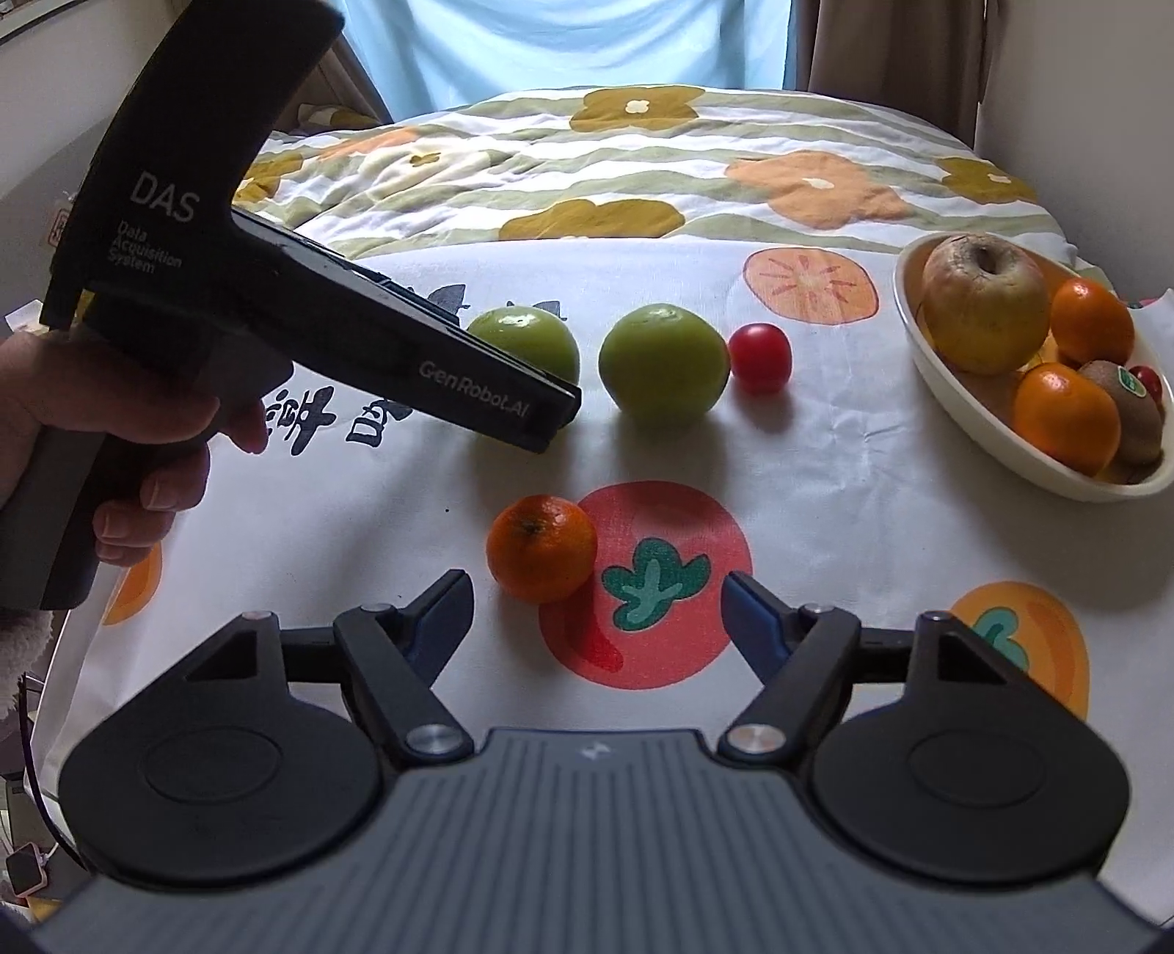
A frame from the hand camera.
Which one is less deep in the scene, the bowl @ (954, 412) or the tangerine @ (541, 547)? tangerine
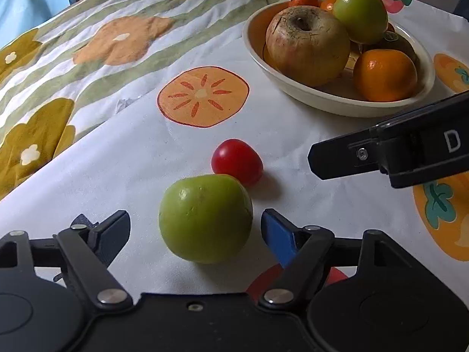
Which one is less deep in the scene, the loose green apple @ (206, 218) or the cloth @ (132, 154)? loose green apple
